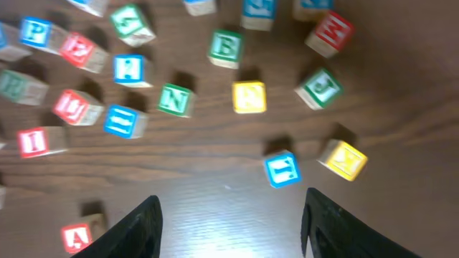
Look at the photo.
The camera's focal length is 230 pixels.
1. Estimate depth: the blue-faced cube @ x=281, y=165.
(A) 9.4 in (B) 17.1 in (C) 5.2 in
A
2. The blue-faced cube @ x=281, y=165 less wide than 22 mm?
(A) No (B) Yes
A
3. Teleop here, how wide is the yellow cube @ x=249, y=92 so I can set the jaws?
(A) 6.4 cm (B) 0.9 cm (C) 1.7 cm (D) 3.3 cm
D
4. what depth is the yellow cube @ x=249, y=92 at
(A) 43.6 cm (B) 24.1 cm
B
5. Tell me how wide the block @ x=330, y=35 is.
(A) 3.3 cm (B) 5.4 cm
A
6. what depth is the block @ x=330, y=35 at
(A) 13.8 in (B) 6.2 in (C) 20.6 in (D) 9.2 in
D
